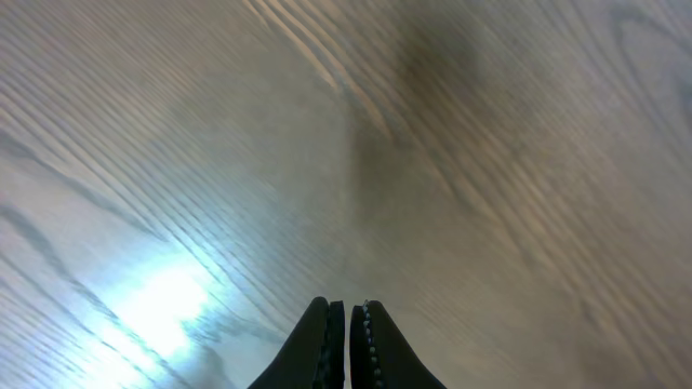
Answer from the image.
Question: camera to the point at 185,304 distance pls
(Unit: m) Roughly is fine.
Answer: Depth: 0.27 meters.

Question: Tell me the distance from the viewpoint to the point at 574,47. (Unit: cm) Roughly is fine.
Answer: Maybe 34 centimeters.

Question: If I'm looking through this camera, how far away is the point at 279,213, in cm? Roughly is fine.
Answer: The depth is 29 centimeters.

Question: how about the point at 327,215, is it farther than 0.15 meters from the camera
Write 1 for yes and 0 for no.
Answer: 1

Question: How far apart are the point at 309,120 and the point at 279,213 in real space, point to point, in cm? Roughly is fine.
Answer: Close to 8 centimeters.

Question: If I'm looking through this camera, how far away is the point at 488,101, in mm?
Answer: 320 millimeters.

